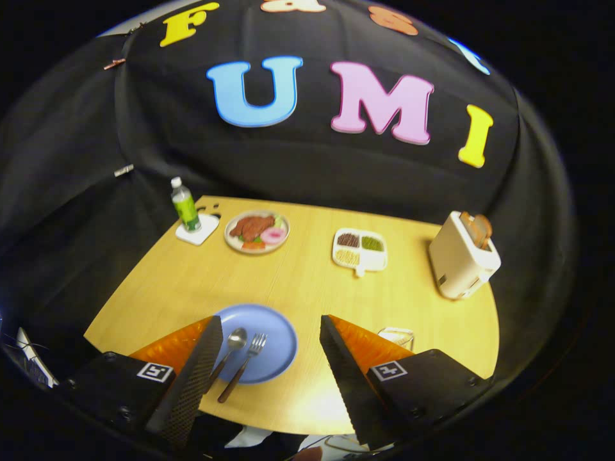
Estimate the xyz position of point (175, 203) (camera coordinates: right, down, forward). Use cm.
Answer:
(-39.9, -9.9, 55.0)

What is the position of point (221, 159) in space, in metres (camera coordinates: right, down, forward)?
(-0.319, -0.317, 0.713)

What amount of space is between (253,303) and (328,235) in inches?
13.38

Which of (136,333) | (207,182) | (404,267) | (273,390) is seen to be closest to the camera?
(273,390)

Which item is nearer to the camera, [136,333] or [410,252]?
[136,333]

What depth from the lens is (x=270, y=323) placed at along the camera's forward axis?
0.391 meters

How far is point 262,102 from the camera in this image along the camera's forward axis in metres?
0.540

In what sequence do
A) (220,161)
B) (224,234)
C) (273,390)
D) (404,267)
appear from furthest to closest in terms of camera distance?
(220,161), (224,234), (404,267), (273,390)

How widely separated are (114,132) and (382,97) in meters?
1.061

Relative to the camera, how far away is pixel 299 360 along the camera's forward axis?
33.3 cm

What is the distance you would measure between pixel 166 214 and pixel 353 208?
89.6 cm

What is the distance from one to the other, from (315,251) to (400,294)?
274 millimetres

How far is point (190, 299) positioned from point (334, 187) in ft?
2.069

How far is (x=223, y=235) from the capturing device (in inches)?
25.25

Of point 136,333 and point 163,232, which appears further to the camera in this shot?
point 163,232

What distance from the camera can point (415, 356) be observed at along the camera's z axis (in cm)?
7.3

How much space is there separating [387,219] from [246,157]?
584mm

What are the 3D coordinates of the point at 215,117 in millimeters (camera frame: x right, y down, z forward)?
(-298, -460, 579)

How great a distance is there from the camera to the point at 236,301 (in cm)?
44.0

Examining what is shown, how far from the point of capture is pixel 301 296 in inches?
18.44

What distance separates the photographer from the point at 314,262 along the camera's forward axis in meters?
0.565

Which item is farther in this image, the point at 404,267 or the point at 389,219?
the point at 389,219

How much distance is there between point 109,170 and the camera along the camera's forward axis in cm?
57.3
